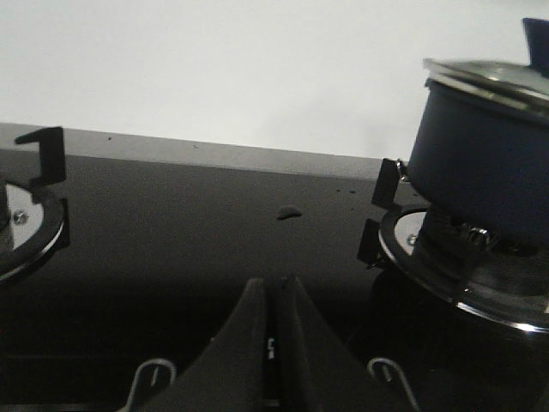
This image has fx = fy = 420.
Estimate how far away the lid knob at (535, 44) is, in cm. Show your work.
True size ≈ 3.5 cm
Endpoints: (535, 19), (535, 69)
Size in pixels = 69 − 19 = 50 px
Depth = focal length × true size / size in pixels = 420 × 3.5 / 50 = 29.4 cm
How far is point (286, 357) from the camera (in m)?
0.091
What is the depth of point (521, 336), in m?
0.283
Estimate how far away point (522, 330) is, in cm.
28.7
